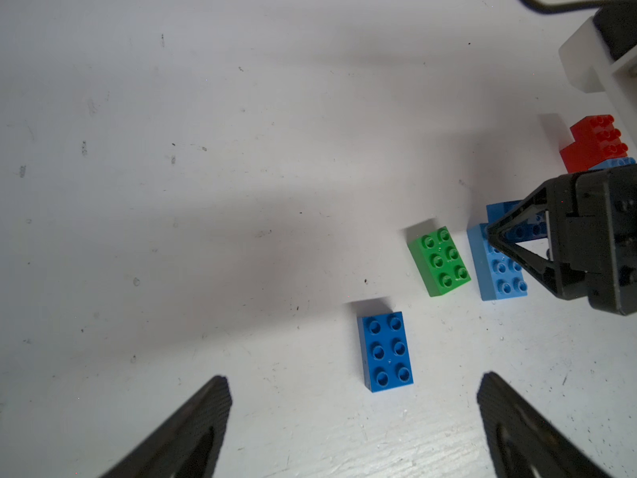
Prompt: Which of the red plastic brick at column 598, row 145 or the green brick at column 433, row 249 survives longer if the picture is cropped upward from its bottom?
Response: the red plastic brick

Prompt: If someone said the camera shows the red plastic brick at column 598, row 145 on the gripper's right, would you disagree or agree?
Response: agree

Prompt: If you convert top-origin pixel y to y-up coordinates using y' = height - y, which has the smaller y', the green brick at column 433, row 249 or the dark blue lego brick at column 380, row 329?
Response: the dark blue lego brick

Prompt: If the red plastic brick at column 598, row 145 got shoved away from the dark blue lego brick at column 380, row 329, would it move to the right from the camera's view?
Response: yes

Prompt: Which is nearer to bumping into the top border of the picture: the dark blue lego brick at column 380, row 329 or the red plastic brick at column 598, row 145?
Response: the red plastic brick

